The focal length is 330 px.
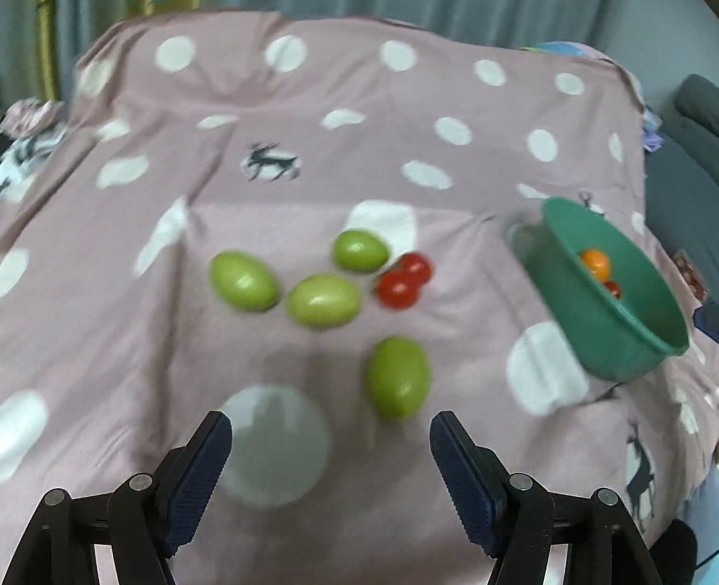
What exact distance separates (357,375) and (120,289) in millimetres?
186

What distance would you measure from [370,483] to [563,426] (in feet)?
0.431

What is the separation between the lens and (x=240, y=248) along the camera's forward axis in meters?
0.241

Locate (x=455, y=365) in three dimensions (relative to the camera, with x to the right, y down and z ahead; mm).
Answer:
(67, 49, 218)

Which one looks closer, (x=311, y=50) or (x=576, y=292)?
(x=576, y=292)

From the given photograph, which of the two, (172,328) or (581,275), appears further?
(581,275)

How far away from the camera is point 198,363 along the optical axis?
17.7 centimetres

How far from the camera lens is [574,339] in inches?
8.97

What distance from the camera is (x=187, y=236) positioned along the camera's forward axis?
0.223 m

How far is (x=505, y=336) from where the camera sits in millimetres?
237

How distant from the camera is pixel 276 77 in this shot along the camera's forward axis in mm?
457

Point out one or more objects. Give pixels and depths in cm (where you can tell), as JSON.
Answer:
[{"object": "green bowl", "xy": [602, 331], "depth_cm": 20.0}, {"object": "pink cloth", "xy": [281, 122], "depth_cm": 45.8}, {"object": "grey sofa", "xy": [710, 139]}]

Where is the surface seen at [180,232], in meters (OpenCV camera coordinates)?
(-0.131, -0.047, 0.217)

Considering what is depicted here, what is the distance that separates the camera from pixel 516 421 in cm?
19.5

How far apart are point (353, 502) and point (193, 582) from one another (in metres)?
0.094

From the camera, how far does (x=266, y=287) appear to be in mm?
203

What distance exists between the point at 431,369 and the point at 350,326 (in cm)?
6.3

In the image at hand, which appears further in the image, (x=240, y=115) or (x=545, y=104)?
(x=545, y=104)
